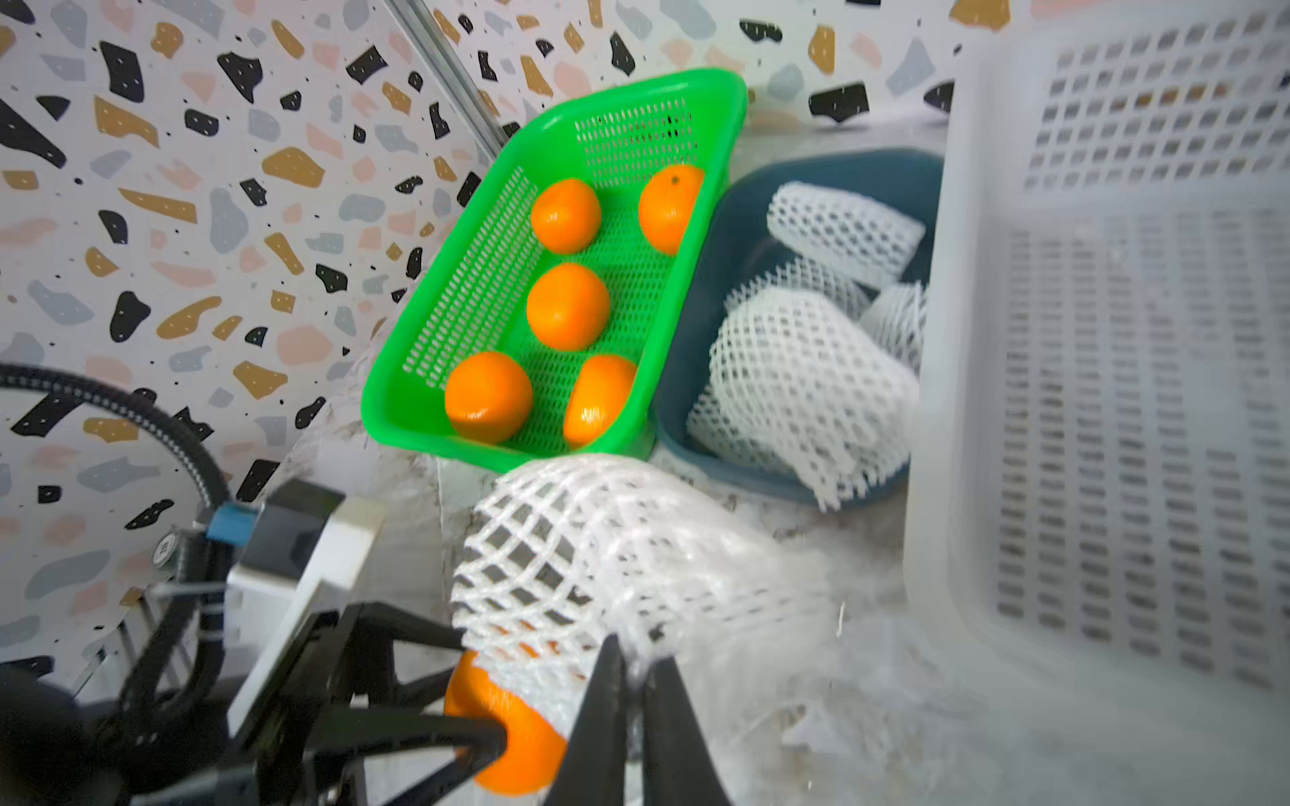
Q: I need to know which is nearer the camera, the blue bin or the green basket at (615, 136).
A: The blue bin.
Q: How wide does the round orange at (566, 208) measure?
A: 7.3 centimeters.
